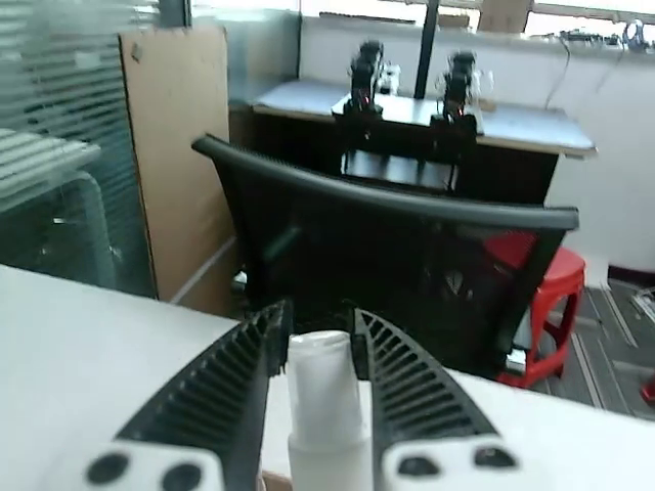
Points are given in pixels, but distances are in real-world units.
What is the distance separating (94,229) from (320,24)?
133.1cm

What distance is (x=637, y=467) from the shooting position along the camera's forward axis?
44.1 cm

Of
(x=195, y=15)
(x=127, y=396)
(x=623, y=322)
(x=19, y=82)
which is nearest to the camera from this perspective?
(x=127, y=396)

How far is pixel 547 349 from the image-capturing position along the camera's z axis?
1.55 m

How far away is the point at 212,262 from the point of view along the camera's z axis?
1.30m

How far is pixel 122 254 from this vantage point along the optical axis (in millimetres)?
1004

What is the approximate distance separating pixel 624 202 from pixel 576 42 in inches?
27.26

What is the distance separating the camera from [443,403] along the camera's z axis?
0.09 metres

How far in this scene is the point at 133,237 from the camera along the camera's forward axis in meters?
1.03

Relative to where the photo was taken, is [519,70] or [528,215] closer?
[528,215]

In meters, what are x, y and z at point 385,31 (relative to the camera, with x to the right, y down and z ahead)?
(0.189, -0.842, 1.814)

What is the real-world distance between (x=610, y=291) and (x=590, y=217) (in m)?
0.33

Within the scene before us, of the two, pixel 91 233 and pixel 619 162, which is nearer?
pixel 91 233

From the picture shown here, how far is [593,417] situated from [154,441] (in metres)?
0.53

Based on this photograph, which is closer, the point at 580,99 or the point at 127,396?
the point at 127,396

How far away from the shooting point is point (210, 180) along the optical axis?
48.01 inches

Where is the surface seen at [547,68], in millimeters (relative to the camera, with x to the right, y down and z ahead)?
(817, -694, 1804)

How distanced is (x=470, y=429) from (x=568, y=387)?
1655mm

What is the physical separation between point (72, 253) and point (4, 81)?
32.2 cm

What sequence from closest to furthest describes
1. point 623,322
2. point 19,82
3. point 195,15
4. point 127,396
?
point 127,396 < point 19,82 < point 195,15 < point 623,322

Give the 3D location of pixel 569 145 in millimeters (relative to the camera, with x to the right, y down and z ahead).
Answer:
(692, -299, 1379)

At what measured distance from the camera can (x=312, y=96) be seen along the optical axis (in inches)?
64.34

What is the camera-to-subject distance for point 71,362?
19.68 inches
